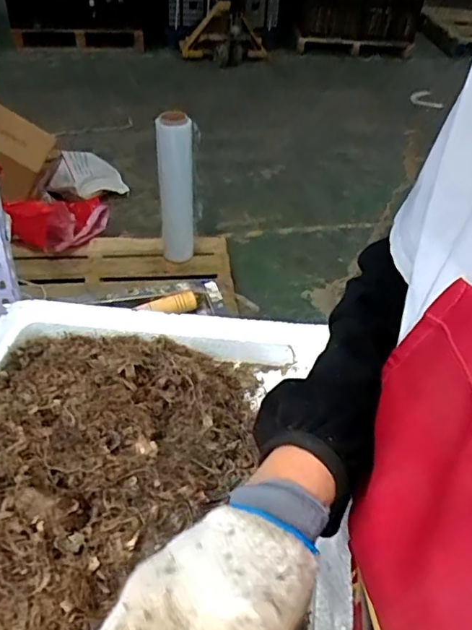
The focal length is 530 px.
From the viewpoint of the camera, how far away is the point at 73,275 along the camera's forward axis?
1.673 m

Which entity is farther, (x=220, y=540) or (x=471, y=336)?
(x=220, y=540)

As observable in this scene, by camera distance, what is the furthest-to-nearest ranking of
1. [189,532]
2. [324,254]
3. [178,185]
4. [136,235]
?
[324,254], [136,235], [178,185], [189,532]

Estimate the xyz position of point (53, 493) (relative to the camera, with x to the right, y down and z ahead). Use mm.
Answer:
(-138, 135, 402)

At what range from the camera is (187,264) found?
1.766 metres

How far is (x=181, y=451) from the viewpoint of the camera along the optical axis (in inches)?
18.18

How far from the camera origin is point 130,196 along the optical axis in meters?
2.016

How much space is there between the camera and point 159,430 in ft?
1.578

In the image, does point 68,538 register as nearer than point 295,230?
Yes

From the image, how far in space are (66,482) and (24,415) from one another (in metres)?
0.074

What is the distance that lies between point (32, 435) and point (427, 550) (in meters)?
0.335

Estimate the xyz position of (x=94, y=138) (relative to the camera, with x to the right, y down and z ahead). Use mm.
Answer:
(-554, -689, 2089)

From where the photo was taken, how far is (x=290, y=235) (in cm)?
206.0

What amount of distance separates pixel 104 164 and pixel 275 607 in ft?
6.377

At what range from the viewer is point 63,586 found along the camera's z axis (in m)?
0.362

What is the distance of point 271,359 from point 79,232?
4.278 feet

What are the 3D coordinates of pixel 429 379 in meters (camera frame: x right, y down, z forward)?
(0.088, 0.030, 0.243)

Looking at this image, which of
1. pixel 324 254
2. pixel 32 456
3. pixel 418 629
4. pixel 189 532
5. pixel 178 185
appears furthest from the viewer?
pixel 324 254

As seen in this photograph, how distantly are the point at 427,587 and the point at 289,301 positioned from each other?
1671mm

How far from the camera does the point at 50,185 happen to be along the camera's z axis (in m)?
1.798

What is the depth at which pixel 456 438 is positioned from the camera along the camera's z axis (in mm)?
216

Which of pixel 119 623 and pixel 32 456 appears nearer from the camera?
pixel 119 623

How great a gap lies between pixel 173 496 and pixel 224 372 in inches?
6.69
